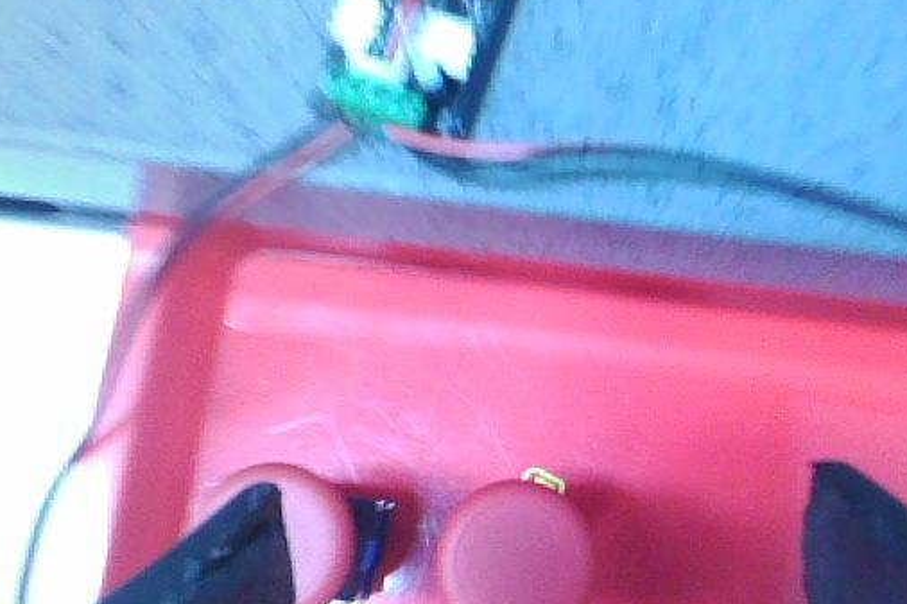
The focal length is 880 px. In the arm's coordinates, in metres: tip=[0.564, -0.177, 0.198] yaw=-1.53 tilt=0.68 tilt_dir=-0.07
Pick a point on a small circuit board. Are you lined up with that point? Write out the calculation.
Small circuit board: at (414, 69)
Going straight down, the gripper lands at: (525, 565)
Error right in the image ≈ -0.025 m
Error up in the image ≈ 0.103 m
Image right, in the arm's axes = (cos(yaw), sin(yaw)) = (cos(-1.53), sin(-1.53)) = (0.041, -0.999)
Image up, in the arm's axes = (-sin(yaw), cos(yaw)) = (0.999, 0.041)
Move = error right · image right + error up · image up = -0.025 · (0.041, -0.999) + 0.103 · (0.999, 0.041) = (0.102, 0.029) m
Goal = tip + move = (0.564, -0.177) + (0.102, 0.029) = (0.666, -0.148) m
Distance to move = √(0.102² + 0.029²) = 0.106 m
Lined up (within 0.02 m)? 0.106 ≥ 0.02, so no
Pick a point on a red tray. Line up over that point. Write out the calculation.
Red tray: at (411, 373)
Going straight down, the gripper lands at: (525, 565)
Error right in the image ≈ -0.032 m
Error up in the image ≈ 0.062 m
Image right, in the arm's axes = (cos(yaw), sin(yaw)) = (cos(-1.53), sin(-1.53)) = (0.041, -0.999)
Image up, in the arm's axes = (-sin(yaw), cos(yaw)) = (0.999, 0.041)
Move = error right · image right + error up · image up = -0.032 · (0.041, -0.999) + 0.062 · (0.999, 0.041) = (0.061, 0.035) m
Goal = tip + move = (0.564, -0.177) + (0.061, 0.035) = (0.625, -0.142) m
Distance to move = √(0.061² + 0.035²) = 0.070 m
Already lined up (within 0.02 m)? 0.070 ≥ 0.02, so no
